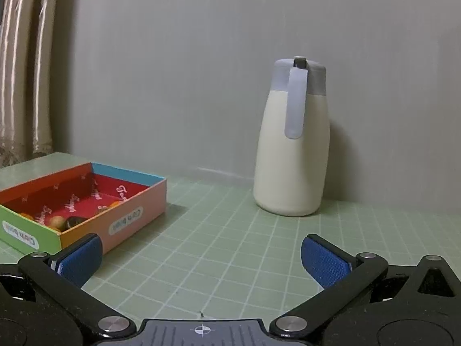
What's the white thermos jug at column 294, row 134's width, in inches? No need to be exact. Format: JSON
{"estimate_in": 5}
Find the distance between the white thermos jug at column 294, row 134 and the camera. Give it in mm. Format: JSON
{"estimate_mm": 429}
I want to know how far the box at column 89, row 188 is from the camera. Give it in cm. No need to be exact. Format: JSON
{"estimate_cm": 54}
